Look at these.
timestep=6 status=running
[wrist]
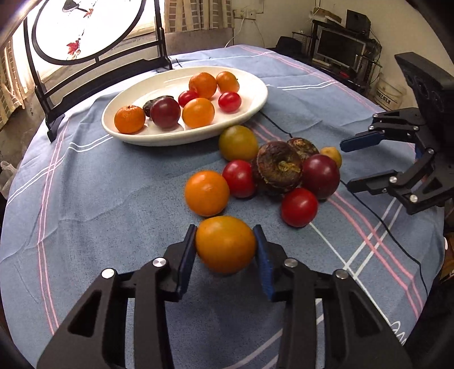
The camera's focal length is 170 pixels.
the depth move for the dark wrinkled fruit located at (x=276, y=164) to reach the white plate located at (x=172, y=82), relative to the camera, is farther
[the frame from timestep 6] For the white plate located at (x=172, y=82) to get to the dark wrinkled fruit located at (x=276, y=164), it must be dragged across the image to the right.
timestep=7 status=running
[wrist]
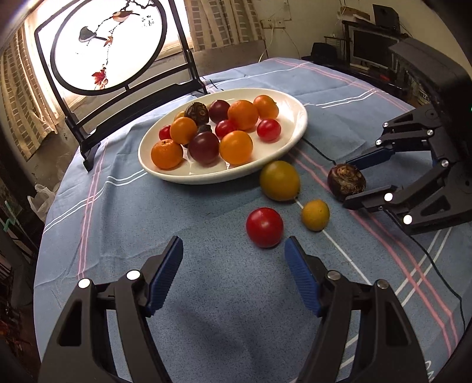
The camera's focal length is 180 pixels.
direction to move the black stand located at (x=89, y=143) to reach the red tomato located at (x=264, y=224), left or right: right
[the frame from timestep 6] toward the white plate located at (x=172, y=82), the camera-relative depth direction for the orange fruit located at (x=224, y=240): farther
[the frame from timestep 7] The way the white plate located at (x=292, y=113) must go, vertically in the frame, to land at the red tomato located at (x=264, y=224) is down.
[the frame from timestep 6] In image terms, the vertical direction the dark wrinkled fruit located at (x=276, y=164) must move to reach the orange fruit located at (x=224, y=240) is down.
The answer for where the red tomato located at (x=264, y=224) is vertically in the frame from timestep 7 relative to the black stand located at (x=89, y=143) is down.
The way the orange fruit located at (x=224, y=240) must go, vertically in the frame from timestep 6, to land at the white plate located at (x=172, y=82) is up.
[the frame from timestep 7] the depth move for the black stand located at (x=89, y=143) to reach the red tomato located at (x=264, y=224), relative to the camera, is closer
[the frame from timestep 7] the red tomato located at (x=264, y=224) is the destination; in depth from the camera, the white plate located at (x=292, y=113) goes closer
